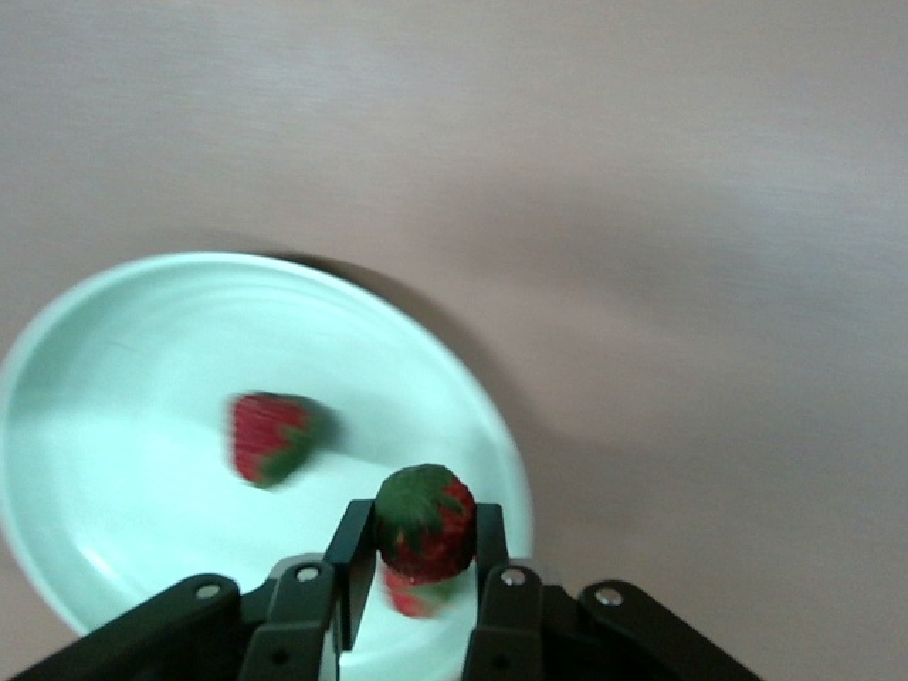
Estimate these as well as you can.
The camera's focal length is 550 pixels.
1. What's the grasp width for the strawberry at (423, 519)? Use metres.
0.027 metres.
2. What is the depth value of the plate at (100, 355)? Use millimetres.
202 millimetres.
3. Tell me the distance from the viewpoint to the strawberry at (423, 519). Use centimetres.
14.0 centimetres.
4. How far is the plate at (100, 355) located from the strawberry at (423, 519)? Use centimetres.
14.5 centimetres.
